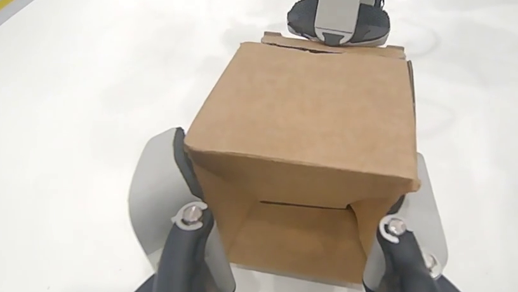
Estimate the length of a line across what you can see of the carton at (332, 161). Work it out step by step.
Actual span ≈ 8.1 cm
Opposite edges: (185, 145), (417, 171)
Span in pixels = √((417 − 185)² + (171 − 145)²) = 233 px
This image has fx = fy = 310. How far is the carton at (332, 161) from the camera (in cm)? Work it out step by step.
Depth = focal length × actual span ÷ span in pixels = 310 × 8.1 ÷ 233 = 10.8 cm
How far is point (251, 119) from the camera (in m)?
0.116
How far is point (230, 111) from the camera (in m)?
0.119
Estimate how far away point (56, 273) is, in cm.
15.2
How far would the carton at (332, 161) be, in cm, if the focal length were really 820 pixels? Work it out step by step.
Depth = focal length × actual span ÷ span in pixels = 820 × 8.1 ÷ 233 = 28.5 cm
